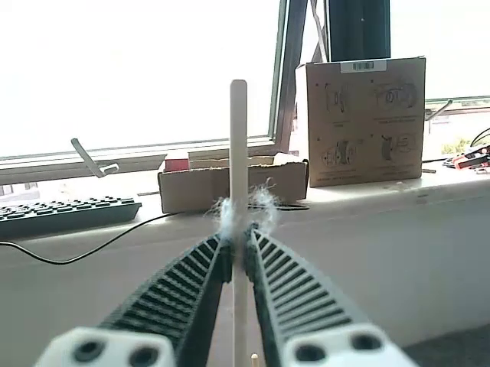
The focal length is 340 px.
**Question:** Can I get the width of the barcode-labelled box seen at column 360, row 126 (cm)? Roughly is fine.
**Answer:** 18 centimetres

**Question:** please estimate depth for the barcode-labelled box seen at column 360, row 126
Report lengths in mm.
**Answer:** 530 millimetres

